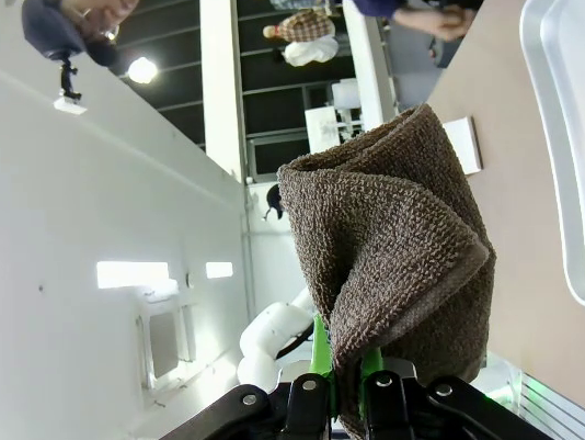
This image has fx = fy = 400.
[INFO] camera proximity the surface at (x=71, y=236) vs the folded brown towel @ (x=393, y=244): The folded brown towel @ (x=393, y=244).
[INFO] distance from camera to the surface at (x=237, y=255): 5717 mm.
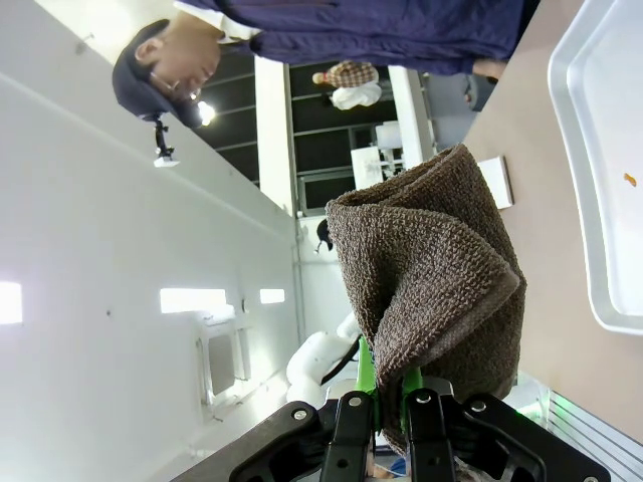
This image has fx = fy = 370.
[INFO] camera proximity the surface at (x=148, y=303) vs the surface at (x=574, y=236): The surface at (x=574, y=236).
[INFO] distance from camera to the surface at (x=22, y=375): 1205 mm.
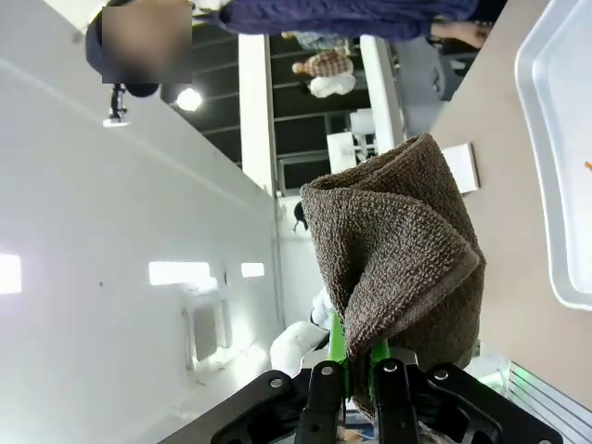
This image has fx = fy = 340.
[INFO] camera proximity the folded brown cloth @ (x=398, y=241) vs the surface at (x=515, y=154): The folded brown cloth @ (x=398, y=241).
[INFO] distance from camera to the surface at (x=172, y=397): 2364 mm.
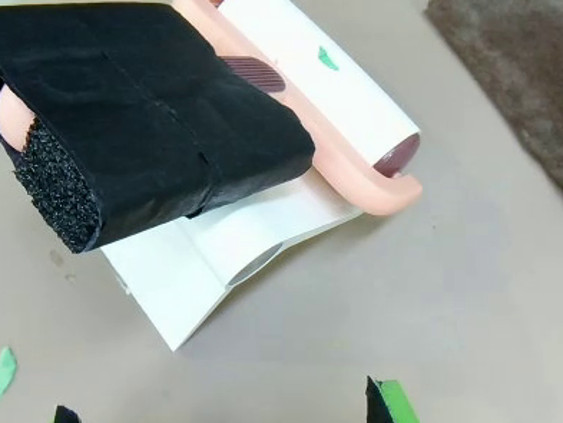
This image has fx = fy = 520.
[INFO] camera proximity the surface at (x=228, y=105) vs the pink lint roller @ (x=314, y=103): The surface at (x=228, y=105).
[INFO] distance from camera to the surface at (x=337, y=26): 281 mm.
